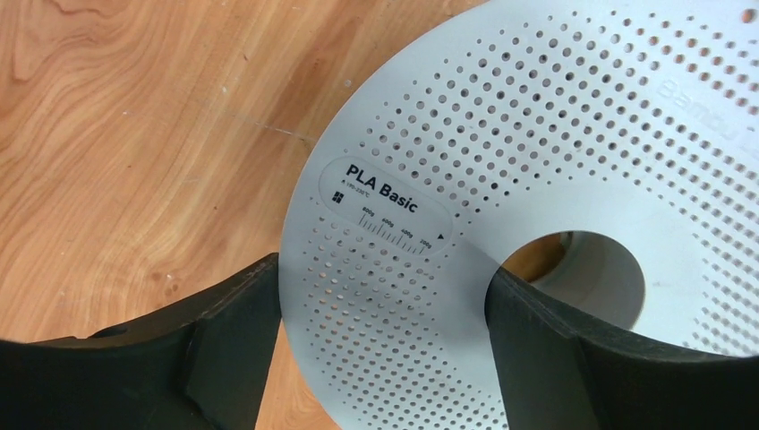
Operator: Is the gripper currently to the right of the white perforated spool, so that it must move left?
Robot: No
